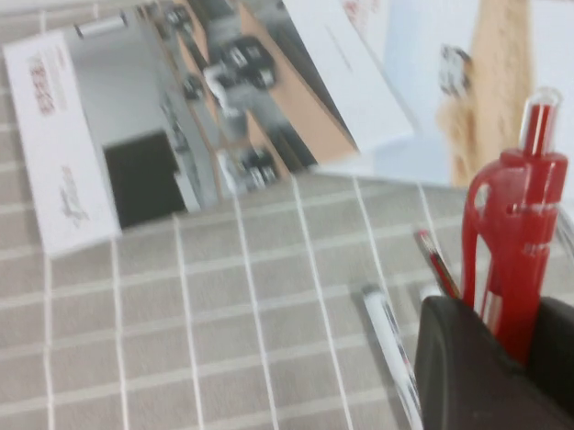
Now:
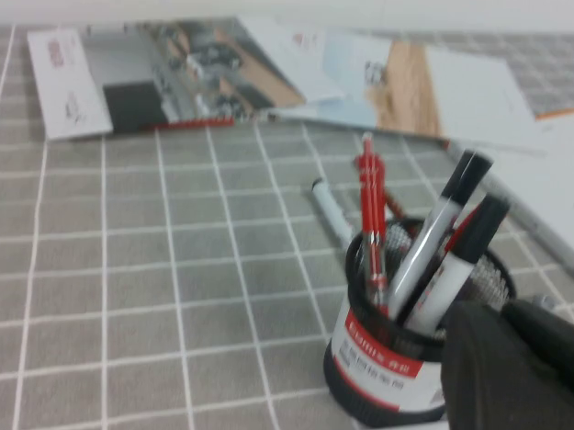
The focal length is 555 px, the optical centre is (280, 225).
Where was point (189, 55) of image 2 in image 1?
[207, 70]
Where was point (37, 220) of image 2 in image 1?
[49, 372]
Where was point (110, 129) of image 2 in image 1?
[118, 233]
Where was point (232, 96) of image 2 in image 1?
[264, 151]
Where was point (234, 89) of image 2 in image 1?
[266, 136]
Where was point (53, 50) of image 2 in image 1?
[39, 83]
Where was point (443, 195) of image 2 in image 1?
out of view
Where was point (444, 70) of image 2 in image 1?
[550, 49]
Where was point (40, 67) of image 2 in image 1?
[28, 117]
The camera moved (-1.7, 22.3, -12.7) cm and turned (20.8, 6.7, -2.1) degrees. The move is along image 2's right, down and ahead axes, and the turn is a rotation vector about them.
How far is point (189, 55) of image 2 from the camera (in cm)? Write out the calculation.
Match in image 1: (207, 70)
Lens distortion: small
Corrected for the turn = (207, 70) rotated by (-20.8, -6.7, 2.1) degrees = (145, 271)
Parallax in y = 271 - 55 = 216 px
Pixels from centre = 271 - 225 = 46 px
Depth = (focal length * move down - pixels from centre * move ahead) / parallax = (555 * 22.3 - 46 * (-12.7)) / 216 = (12376.5 - (-584.2)) / 216 = 12960.7 / 216 = 60.0 cm
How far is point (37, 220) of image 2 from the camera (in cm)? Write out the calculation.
Match in image 1: (49, 372)
Lens distortion: small
Corrected for the turn = (49, 372) rotated by (-20.8, -6.7, 2.1) degrees = (-98, 630)
Parallax in y = 630 - 220 = 410 px
Pixels from centre = 630 - 225 = 405 px
Depth = (focal length * move down - pixels from centre * move ahead) / parallax = (555 * 22.3 - 405 * (-12.7)) / 410 = (12376.5 - (-5143.5)) / 410 = 17520 / 410 = 42.7 cm
